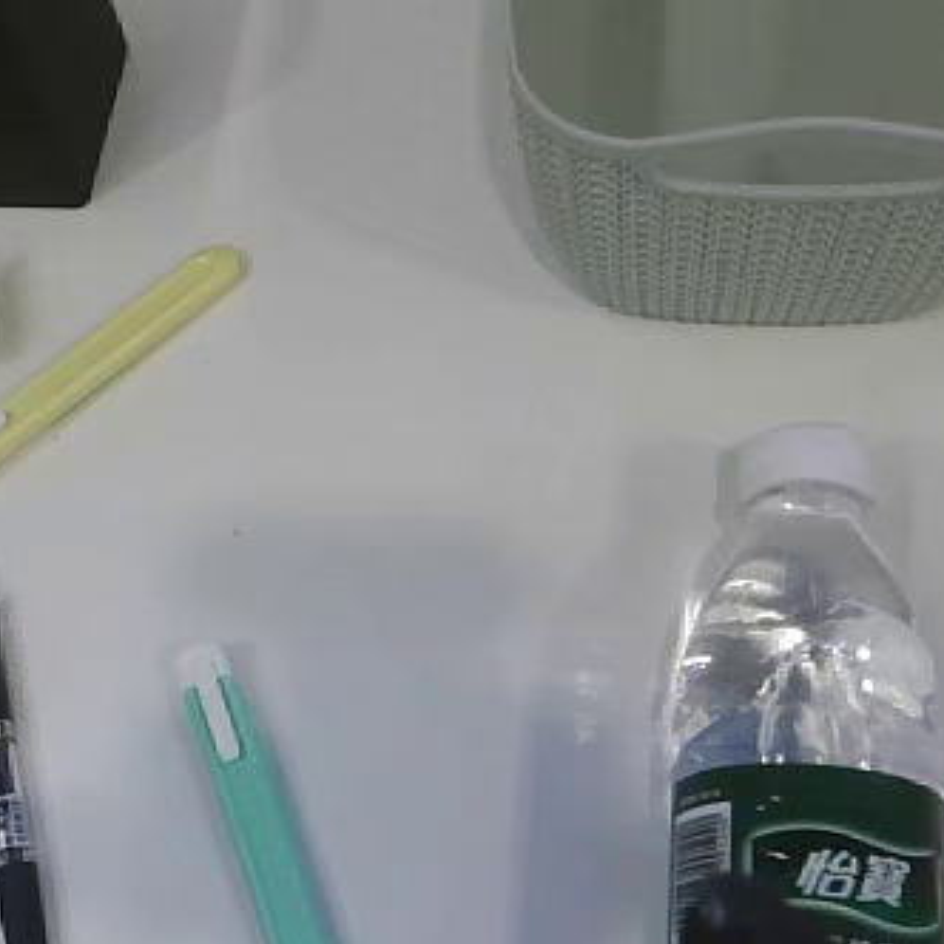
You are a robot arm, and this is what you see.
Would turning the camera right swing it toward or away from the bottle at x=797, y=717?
toward
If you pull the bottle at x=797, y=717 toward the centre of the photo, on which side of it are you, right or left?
left
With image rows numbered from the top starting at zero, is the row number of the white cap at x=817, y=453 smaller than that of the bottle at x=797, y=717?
yes
